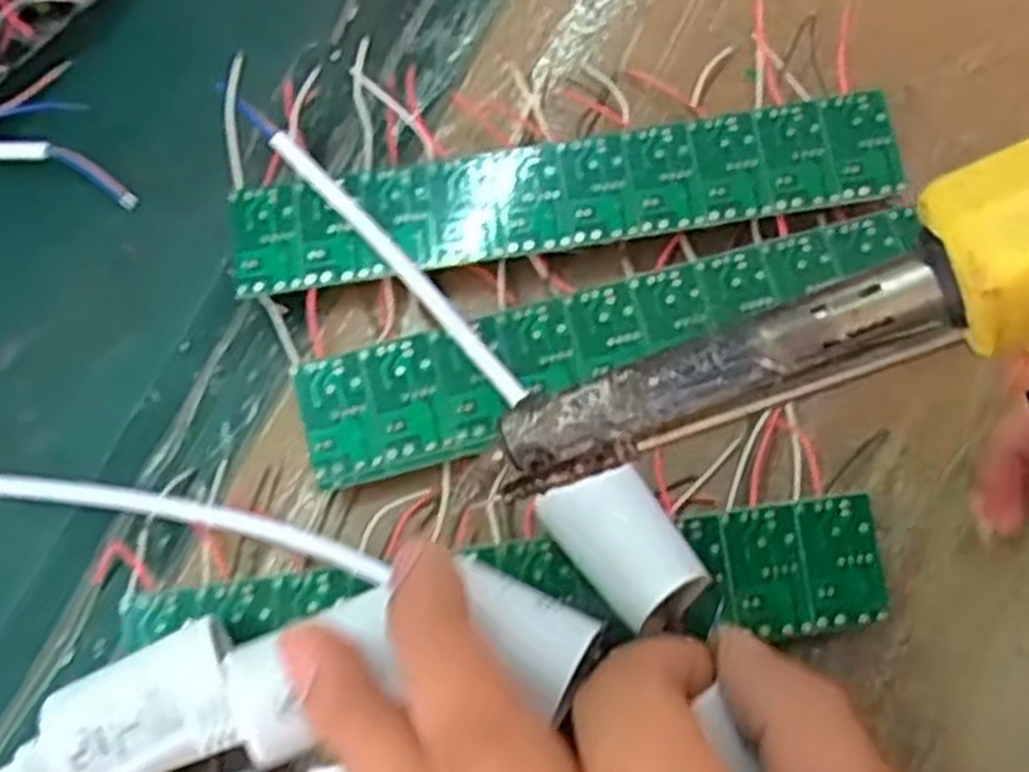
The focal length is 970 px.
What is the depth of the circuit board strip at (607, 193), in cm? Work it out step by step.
Edges: (232, 247), (896, 143)
Physical size ≈ 20.9 cm
Apparent size = √((896 − 232)² + (247 − 143)²) = 672 px
Depth = focal length × physical size ÷ apparent size = 970 × 20.9 ÷ 672 = 30.2 cm
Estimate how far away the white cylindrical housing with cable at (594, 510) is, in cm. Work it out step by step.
Edges: (243, 102), (678, 621)
Physical size ≈ 18.7 cm
Apparent size = √((678 − 243)² + (621 − 102)²) = 677 px
Depth = focal length × physical size ÷ apparent size = 970 × 18.7 ÷ 677 = 26.8 cm
